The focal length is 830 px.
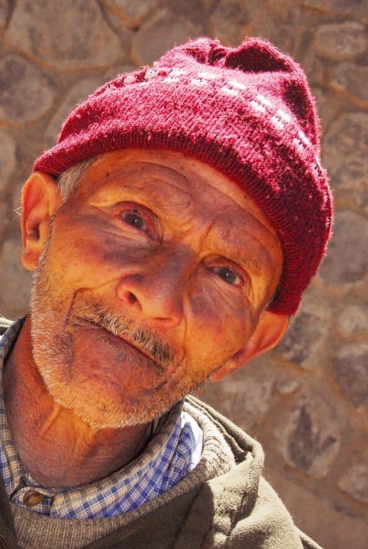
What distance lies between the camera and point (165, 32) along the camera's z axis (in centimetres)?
334

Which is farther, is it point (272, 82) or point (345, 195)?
point (345, 195)

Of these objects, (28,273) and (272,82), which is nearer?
(272,82)

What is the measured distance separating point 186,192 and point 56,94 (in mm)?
1969

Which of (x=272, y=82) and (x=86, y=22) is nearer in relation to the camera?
(x=272, y=82)

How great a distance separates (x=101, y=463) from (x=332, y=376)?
1660 mm

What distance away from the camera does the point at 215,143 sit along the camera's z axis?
1.50 meters

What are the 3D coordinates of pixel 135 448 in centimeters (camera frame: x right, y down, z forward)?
(-10, 36, 173)

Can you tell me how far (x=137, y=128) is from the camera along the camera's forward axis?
1529 millimetres

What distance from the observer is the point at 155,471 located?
5.45ft

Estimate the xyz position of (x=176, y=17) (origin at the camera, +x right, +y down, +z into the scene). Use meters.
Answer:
(-0.03, -1.02, 3.34)

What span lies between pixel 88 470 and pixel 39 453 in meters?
0.11

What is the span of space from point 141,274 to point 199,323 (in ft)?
0.49

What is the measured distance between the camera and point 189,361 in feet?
5.11

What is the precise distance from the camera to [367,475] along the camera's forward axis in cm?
306

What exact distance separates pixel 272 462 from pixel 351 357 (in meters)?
0.50

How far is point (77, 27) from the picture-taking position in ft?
11.0

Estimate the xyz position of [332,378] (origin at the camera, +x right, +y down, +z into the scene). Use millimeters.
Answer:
(560, 392, 3153)

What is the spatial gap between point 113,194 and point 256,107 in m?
0.31

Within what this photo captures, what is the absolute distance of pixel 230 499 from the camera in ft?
5.28

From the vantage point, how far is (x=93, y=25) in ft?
11.0
